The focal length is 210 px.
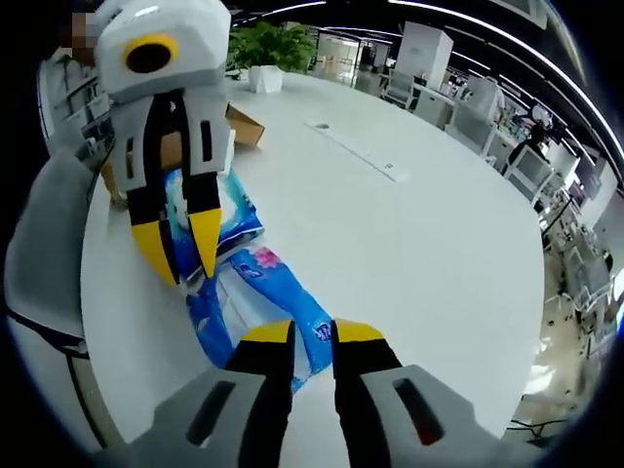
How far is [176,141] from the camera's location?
250 mm

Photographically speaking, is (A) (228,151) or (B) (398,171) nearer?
(A) (228,151)

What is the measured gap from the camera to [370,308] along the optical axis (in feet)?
0.664

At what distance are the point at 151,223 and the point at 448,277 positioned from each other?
0.323 metres

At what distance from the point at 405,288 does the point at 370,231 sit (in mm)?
89

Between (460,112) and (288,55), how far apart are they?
5.211ft

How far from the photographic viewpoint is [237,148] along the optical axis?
0.378 m

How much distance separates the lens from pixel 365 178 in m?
0.348

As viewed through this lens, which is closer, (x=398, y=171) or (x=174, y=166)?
(x=174, y=166)

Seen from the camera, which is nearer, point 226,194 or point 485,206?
point 226,194

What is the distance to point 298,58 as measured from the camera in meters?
0.590

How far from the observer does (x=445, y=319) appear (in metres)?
0.195

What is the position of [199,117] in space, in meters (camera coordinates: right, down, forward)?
(-0.068, -0.068, 0.096)

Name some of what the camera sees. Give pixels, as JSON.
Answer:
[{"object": "brown cardboard shoe box", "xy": [239, 127]}]

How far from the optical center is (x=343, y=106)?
0.636 metres

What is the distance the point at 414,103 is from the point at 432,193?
3.014 m

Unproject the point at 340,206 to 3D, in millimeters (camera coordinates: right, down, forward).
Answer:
(40, -36, 296)

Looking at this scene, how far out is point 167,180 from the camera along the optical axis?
24.2cm
